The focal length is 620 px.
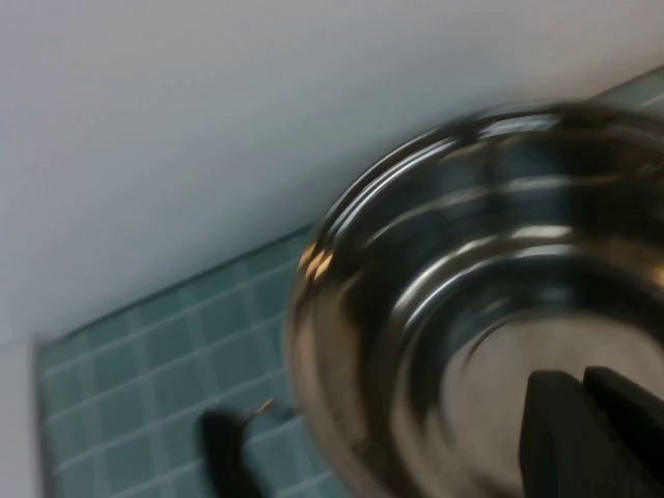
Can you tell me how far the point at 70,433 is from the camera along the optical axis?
50.0 centimetres

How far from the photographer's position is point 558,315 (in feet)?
1.400

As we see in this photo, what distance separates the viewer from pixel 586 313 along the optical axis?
0.421 m

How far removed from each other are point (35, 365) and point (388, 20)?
1.362 feet

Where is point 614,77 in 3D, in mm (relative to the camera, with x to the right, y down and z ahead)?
(222, -140, 491)

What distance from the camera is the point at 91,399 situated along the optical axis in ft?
1.677

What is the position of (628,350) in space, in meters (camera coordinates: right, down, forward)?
(0.190, 0.059, 0.401)

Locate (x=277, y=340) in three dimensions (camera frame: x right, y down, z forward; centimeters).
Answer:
(-4.0, 6.5, 48.7)

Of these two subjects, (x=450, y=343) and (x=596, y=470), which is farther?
(x=450, y=343)

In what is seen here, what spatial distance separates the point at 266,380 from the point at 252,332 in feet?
0.145

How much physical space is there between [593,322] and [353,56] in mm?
233

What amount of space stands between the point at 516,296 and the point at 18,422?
1.346ft

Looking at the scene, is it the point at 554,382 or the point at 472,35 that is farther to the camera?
the point at 472,35

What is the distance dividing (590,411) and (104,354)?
1.640 feet

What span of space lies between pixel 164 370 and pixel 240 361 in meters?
0.066

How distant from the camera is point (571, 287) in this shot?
42.5 centimetres

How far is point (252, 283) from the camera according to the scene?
1.725 ft

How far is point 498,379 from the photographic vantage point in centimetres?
41.7

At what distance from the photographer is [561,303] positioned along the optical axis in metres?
0.427

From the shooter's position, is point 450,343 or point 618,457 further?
point 450,343

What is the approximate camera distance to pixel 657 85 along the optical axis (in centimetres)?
51.1
